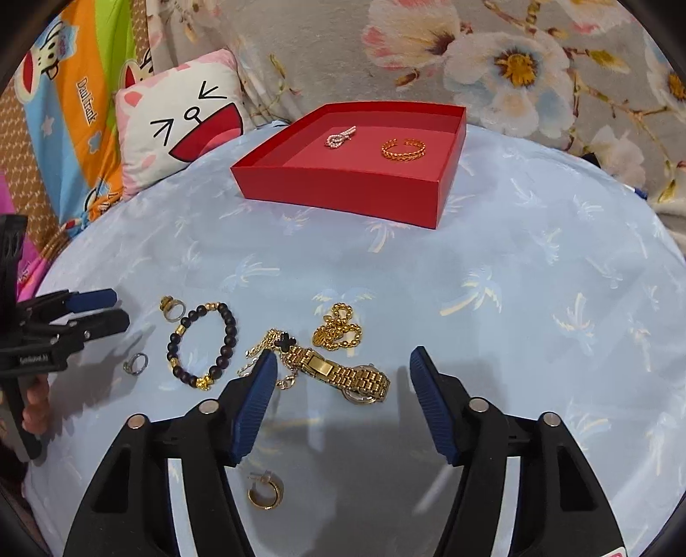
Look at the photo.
Need depth of pixel (306, 430) from the camera. In cm, please. Just the number.
12.0
Pick the farther one: pixel (173, 131) or pixel (197, 292).
pixel (173, 131)
camera to pixel (470, 337) distance pls
In cm, please. Just the number.
14.5
How far does pixel (178, 438) lie from the point of view of this shot? In cm, please. Just the number.
6.1
